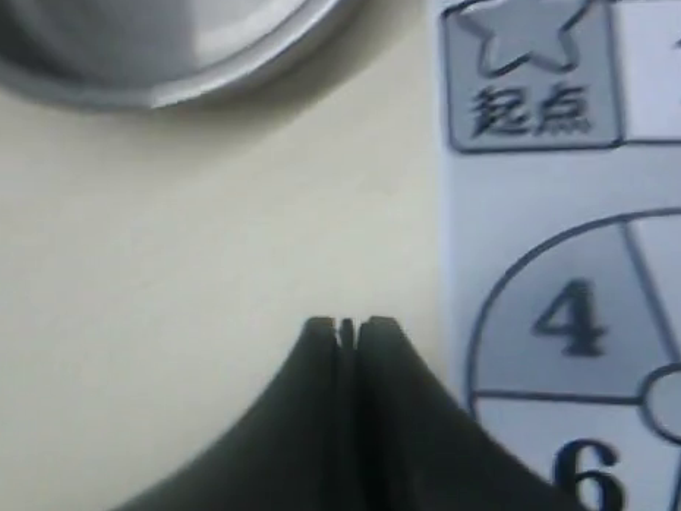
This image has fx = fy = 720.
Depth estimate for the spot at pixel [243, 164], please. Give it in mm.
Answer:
242 millimeters.
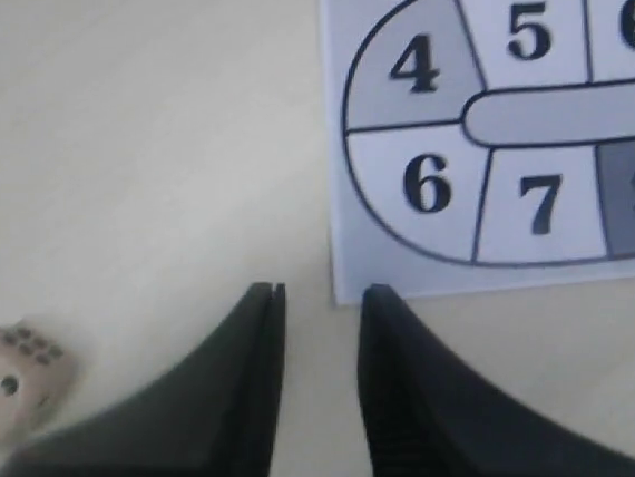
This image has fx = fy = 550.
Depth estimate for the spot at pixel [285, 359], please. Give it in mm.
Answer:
209 millimeters.
